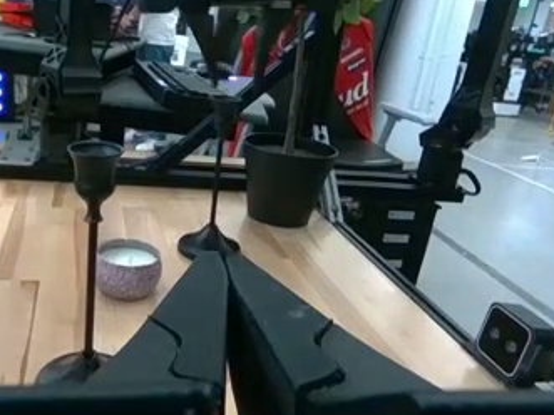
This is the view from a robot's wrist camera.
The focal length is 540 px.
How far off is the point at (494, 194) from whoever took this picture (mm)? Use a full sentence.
The point at (494, 194) lies at roughly 3961 mm from the camera.
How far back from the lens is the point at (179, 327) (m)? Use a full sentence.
The point at (179, 327) has a depth from the camera of 0.074 m.
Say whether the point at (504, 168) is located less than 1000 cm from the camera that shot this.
Yes
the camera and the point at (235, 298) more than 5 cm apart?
Yes
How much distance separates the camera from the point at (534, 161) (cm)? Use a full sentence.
The estimated depth of the point at (534, 161) from the camera is 482.3 cm.
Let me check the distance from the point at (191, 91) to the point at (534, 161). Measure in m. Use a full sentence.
Measured in 3D, the distance from the point at (191, 91) to the point at (534, 161) is 4.563 m.
